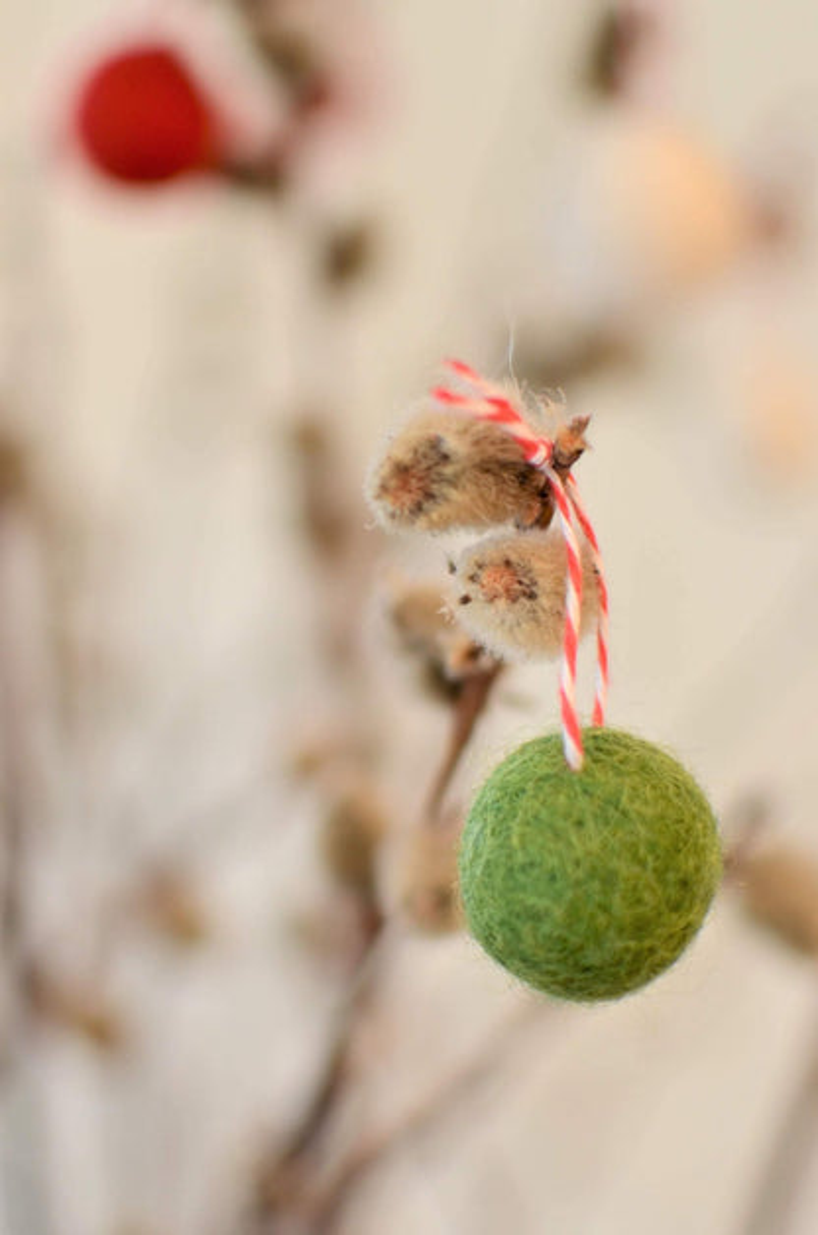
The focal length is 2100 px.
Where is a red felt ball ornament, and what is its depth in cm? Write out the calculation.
Pixel: (146, 117)
Endpoints: (95, 69), (205, 170)
Apparent size = √((205 − 95)² + (170 − 69)²) = 149 px
Physical size ≈ 2.2 cm
Distance from the camera = focal length × physical size ÷ apparent size = 2100 × 2.2 ÷ 149 = 31.0 cm
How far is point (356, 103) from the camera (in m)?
0.357
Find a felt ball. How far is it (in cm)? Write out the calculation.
Pixel: (588, 864)
Endpoints: (520, 976), (659, 750)
Apparent size = √((659 − 520)² + (976 − 750)²) = 265 px
Physical size ≈ 2.4 cm
Distance from the camera = focal length × physical size ÷ apparent size = 2100 × 2.4 ÷ 265 = 19.0 cm
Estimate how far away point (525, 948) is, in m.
0.188
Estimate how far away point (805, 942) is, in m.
0.260
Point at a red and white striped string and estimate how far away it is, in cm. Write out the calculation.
Pixel: (567, 514)
Endpoints: (461, 360), (579, 769)
Apparent size = √((579 − 461)² + (769 − 360)²) = 426 px
Physical size ≈ 3.9 cm
Distance from the camera = focal length × physical size ÷ apparent size = 2100 × 3.9 ÷ 426 = 19.2 cm
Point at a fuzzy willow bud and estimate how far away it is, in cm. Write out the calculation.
Pixel: (455, 478)
Endpoints: (372, 470), (547, 488)
Apparent size = √((547 − 372)² + (488 − 470)²) = 176 px
Physical size ≈ 1.7 cm
Distance from the camera = focal length × physical size ÷ apparent size = 2100 × 1.7 ÷ 176 = 20.3 cm
